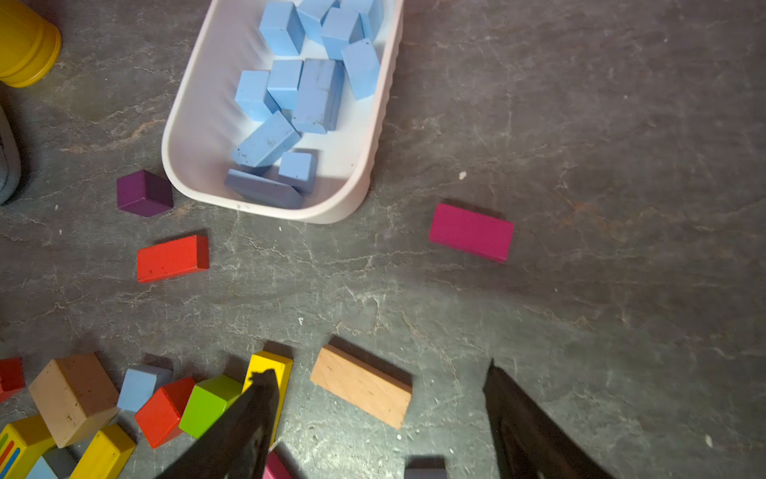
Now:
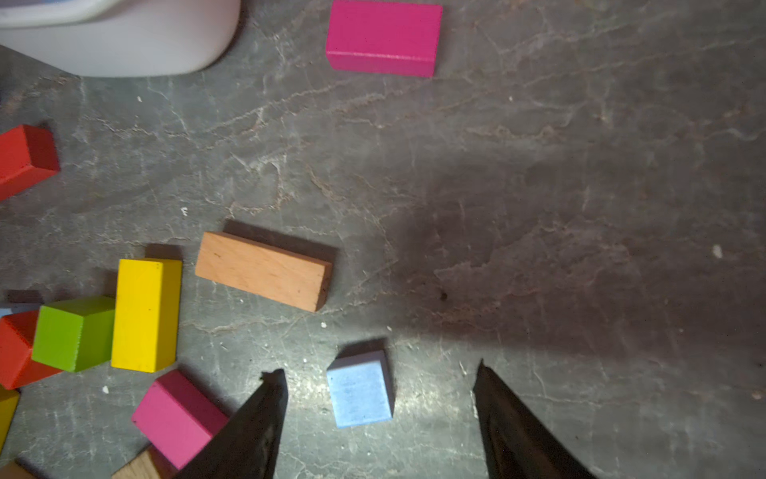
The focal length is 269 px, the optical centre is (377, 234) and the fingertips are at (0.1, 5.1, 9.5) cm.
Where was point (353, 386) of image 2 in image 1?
out of view
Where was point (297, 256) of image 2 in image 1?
[389, 380]
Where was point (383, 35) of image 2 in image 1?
[471, 234]
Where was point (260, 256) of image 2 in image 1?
[362, 376]
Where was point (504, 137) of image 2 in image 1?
[550, 317]
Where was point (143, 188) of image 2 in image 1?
[271, 296]
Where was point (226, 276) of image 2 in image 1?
[333, 385]
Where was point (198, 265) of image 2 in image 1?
[313, 372]
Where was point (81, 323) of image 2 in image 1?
[224, 407]
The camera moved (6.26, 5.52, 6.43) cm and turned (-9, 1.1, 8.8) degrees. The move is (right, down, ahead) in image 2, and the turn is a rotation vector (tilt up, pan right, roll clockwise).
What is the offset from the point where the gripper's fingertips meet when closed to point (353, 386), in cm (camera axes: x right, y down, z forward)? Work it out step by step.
Same point in image 1: out of view, so can't triangulate
Depth by eye: about 13.8 cm
Right of the camera: about -1.3 cm
Down from the camera: about 7.2 cm
Offset = (right, down, depth) - fingertips = (-1.3, 7.2, 13.8) - (0.1, 5.1, 9.5) = (-1.4, 2.1, 4.3) cm
Would the fingertips close on that exact spot? no
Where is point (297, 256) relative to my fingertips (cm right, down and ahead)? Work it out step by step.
Same point in image 1: (389, 380)
Lens distortion: small
Without the rotation = (389, 380) rotated by (9, -1.1, -8.8) degrees = (401, 326)
Shift in x = 401 - 297 = 104 px
Pixels from centre = 401 - 377 = 24 px
Depth = (focal length * move right - pixels from centre * move ahead) / shift = (269 * 6.26 - 24 * 6.43) / 104 = (1683.94 - 154.32) / 104 = 1529.62 / 104 = 14.7 cm
Right of the camera = (x - centre x) * depth / focal length = (297 - 377) * 14.7 / 269 = -4.4 cm
Down from the camera = (y - centre y) * depth / focal length = (256 - 234) * 14.7 / 269 = 1.2 cm
Offset = (right, down, depth) - fingertips = (-4.4, 1.2, 14.7) - (0.1, 5.1, 9.5) = (-4.5, -3.9, 5.2) cm
Would the fingertips close on that exact spot? no
